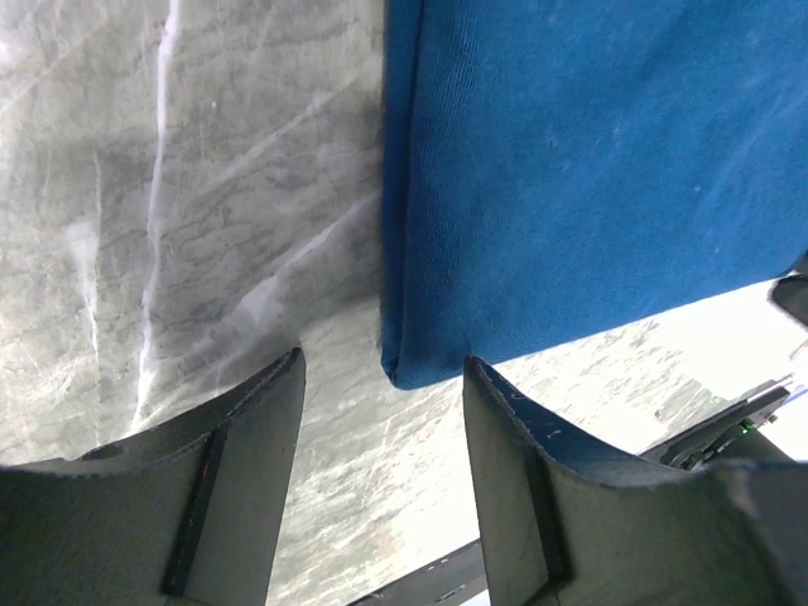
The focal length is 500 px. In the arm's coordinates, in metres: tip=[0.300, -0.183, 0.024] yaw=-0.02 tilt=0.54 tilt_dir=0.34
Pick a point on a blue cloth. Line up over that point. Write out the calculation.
Blue cloth: at (596, 160)
Spot straight below the gripper: (361, 334)
Gap right in the image ≈ 0.066 m
Gap up in the image ≈ 0.052 m
Image right, in the arm's axes = (cos(yaw), sin(yaw)) = (cos(-0.02), sin(-0.02)) = (1.000, -0.020)
Image up, in the arm's axes = (-sin(yaw), cos(yaw)) = (0.020, 1.000)
Move = gap right * image right + gap up * image up = 0.066 * (1.000, -0.020) + 0.052 * (0.020, 1.000) = (0.067, 0.051) m
New position = tip + move = (0.300, -0.183) + (0.067, 0.051) = (0.367, -0.132) m
Distance to move = sqrt(0.067^2 + 0.051^2) = 0.084 m
Lined up already (within 0.02 m)? 0.084 >= 0.02, so no
